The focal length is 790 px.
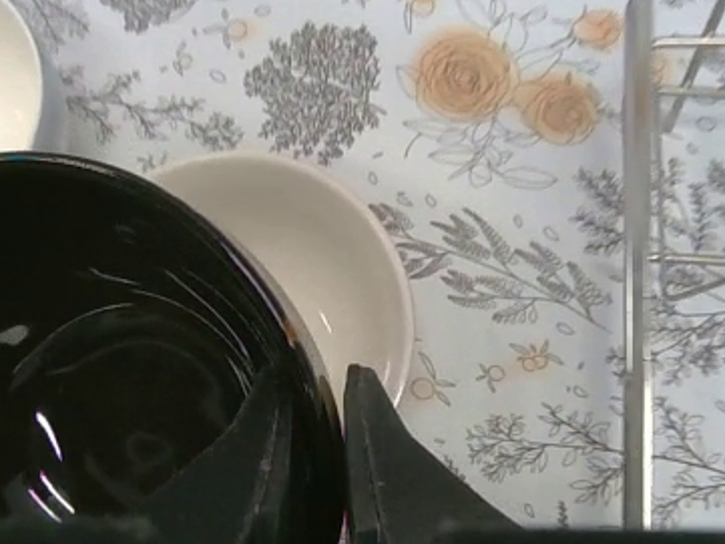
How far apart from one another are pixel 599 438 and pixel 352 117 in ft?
0.512

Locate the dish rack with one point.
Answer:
(637,237)

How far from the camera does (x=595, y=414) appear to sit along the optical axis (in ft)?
0.942

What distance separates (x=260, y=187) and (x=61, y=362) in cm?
10.5

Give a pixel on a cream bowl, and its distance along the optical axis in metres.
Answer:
(318, 267), 0.274 metres

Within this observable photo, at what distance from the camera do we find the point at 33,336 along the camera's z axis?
0.169m

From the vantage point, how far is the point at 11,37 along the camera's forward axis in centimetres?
28.1

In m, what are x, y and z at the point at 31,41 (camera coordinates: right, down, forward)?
(-0.114, -0.079, 0.267)

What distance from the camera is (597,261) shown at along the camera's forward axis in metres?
0.300

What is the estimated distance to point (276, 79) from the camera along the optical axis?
32.9cm

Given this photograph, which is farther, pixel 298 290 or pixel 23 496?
pixel 298 290

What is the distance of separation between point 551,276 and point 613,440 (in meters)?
0.064

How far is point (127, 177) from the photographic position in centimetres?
13.3

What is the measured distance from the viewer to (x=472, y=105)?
319 millimetres

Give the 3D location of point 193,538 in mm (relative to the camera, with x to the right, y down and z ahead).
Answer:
(-15, 24, 71)

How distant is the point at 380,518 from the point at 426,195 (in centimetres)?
24.1

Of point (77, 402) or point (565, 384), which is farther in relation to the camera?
point (565, 384)

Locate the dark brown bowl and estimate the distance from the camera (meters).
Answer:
[9, 338], 0.167 meters

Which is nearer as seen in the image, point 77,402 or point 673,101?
point 77,402

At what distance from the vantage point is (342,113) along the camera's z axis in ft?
1.059
